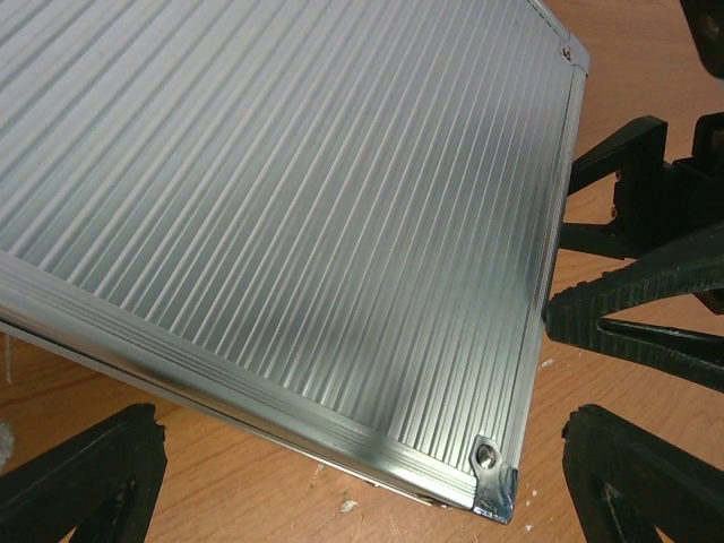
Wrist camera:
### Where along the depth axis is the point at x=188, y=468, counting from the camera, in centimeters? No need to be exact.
14 centimeters

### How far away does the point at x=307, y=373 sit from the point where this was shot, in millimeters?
98 millimeters

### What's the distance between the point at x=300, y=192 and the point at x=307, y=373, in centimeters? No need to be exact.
4 centimeters

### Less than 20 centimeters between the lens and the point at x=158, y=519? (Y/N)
Y

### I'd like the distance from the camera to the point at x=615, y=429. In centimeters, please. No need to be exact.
8 centimeters

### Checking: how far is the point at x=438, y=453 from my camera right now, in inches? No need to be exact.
4 inches

